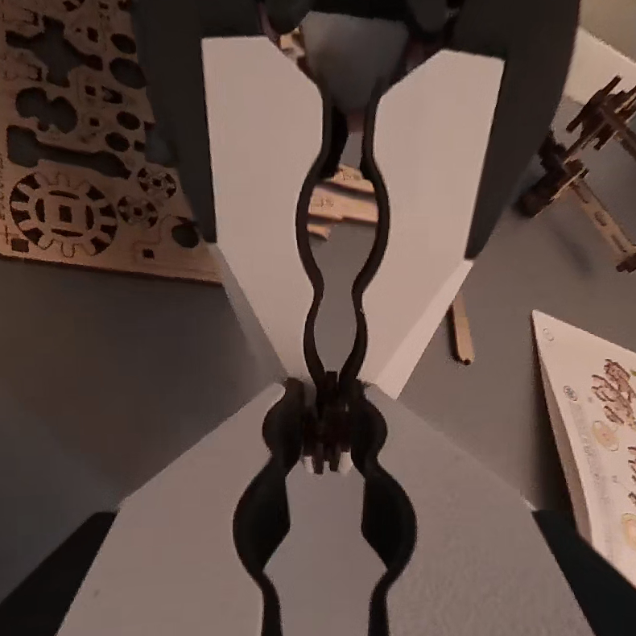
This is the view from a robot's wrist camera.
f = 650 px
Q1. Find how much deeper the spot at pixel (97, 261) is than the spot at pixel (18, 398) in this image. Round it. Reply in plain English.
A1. 0.03 meters more distance.

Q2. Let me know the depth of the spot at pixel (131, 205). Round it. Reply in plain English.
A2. About 0.22 meters.

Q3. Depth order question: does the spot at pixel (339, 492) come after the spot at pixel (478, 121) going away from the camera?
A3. yes

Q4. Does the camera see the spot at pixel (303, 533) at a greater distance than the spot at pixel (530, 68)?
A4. yes

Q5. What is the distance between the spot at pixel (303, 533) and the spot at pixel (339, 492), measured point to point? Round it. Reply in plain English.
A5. They're about 0.02 meters apart.

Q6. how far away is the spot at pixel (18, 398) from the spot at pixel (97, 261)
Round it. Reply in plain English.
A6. About 0.05 meters.

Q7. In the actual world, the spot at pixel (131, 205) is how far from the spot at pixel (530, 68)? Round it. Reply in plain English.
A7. Straight line: 0.13 meters.

